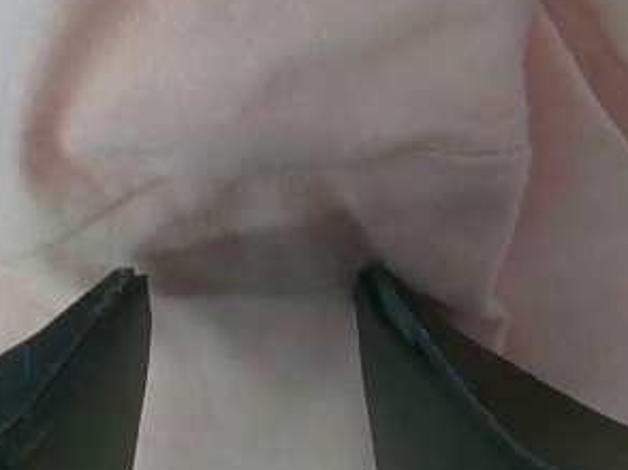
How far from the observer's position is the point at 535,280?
0.485ft

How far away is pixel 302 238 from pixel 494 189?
0.114 ft

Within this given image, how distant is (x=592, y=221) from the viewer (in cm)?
14.2

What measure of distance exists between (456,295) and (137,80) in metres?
0.067

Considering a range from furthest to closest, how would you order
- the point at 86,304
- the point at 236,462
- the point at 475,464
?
the point at 236,462
the point at 86,304
the point at 475,464

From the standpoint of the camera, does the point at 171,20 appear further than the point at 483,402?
Yes

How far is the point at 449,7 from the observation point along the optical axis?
0.422 feet

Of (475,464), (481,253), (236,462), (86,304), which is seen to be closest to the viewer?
(475,464)

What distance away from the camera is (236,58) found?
0.136 metres

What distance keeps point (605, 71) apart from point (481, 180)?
0.084 feet

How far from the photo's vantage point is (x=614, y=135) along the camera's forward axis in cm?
13.7

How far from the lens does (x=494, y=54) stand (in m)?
0.131

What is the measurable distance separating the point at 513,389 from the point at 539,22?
64 mm

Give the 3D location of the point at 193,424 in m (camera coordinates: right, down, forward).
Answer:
(-0.025, 0.039, 0.174)

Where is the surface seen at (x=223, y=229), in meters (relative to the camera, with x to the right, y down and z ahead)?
(-0.017, -0.001, 0.154)

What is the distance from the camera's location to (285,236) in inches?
6.01

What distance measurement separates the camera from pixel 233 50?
0.136 m

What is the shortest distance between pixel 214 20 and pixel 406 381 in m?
0.067

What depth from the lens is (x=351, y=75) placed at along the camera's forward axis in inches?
5.30

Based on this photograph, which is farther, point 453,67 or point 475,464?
point 453,67

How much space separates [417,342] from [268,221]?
50 millimetres

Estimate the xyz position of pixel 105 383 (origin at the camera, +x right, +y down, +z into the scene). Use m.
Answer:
(-0.027, 0.019, 0.109)

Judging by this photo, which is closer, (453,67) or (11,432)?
(11,432)
